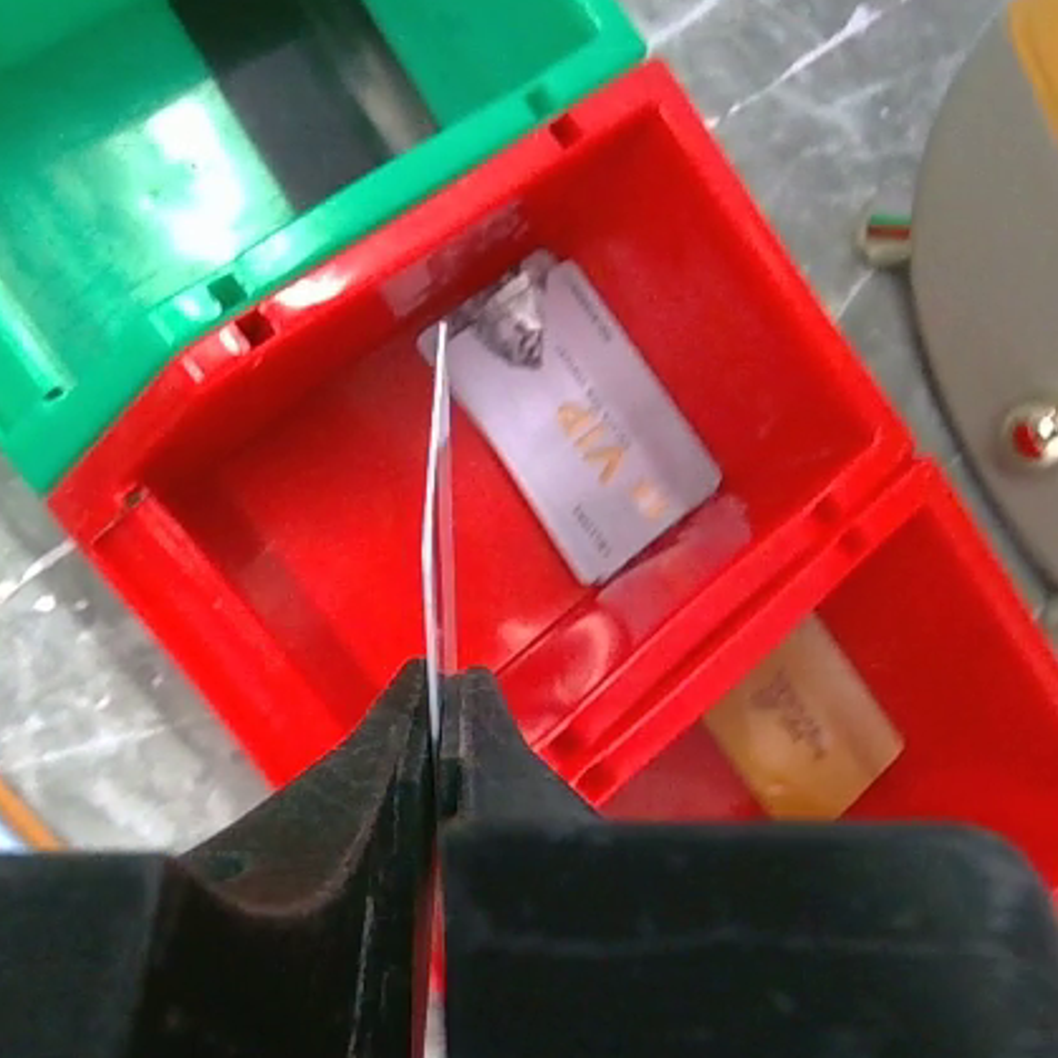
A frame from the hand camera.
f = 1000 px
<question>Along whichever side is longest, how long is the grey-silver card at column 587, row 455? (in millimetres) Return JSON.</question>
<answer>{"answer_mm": 91}</answer>
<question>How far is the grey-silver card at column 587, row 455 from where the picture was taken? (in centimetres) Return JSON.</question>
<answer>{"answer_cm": 30.5}</answer>
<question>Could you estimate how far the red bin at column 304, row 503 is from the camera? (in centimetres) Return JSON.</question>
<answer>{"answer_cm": 28.4}</answer>
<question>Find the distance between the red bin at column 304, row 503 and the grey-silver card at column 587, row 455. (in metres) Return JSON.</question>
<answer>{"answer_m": 0.087}</answer>
